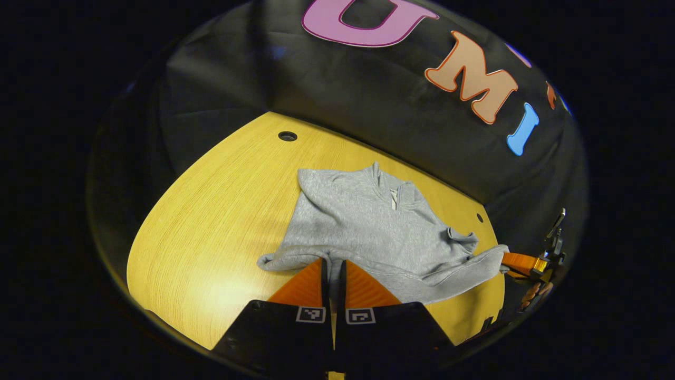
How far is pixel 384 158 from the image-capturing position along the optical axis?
50.8 centimetres

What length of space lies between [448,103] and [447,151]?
18.4cm

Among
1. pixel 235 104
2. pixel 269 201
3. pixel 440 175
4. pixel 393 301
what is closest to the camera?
pixel 393 301

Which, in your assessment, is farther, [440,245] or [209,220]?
[440,245]

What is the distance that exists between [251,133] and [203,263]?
36.9cm

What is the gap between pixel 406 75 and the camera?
26.4cm

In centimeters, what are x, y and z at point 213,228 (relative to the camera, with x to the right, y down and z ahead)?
(-19.2, 6.5, 20.5)

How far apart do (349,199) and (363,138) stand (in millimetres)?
267

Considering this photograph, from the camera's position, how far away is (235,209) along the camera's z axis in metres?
0.242

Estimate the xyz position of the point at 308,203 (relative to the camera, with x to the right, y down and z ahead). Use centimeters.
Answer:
(-4.9, 2.3, 28.2)

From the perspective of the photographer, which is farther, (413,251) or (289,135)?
(289,135)

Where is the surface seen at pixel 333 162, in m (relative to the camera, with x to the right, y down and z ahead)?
(-0.011, -0.081, 0.406)

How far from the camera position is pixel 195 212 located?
0.206 metres

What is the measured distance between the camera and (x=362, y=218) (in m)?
0.293

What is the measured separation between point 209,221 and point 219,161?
15.8cm

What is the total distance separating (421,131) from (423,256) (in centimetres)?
37.0

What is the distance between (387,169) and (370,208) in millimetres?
205

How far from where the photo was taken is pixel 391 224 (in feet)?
1.020

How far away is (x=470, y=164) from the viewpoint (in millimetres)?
428

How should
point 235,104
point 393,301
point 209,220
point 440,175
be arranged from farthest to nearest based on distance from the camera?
point 440,175 > point 235,104 > point 209,220 > point 393,301

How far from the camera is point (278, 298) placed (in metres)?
0.079

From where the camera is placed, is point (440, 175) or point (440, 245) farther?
point (440, 175)

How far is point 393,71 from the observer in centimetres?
26.3
